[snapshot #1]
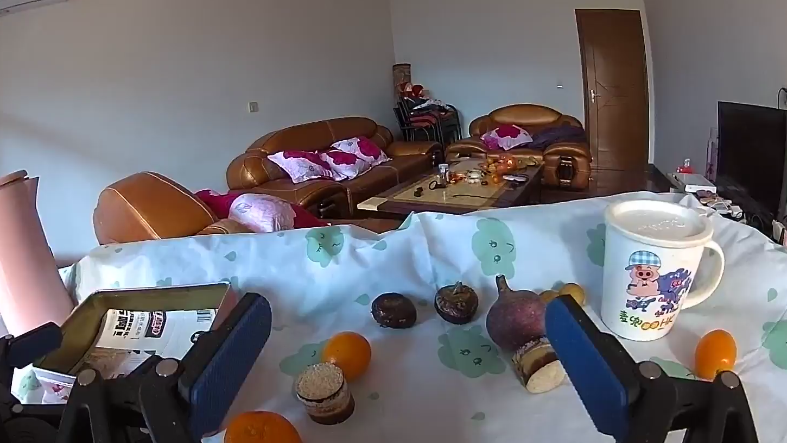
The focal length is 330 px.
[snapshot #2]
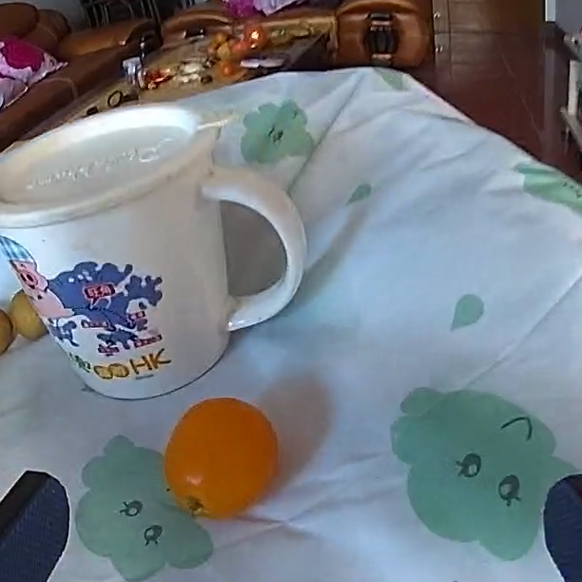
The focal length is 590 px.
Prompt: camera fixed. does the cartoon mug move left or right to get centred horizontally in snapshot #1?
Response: Left

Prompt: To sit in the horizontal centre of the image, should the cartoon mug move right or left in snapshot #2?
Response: Right

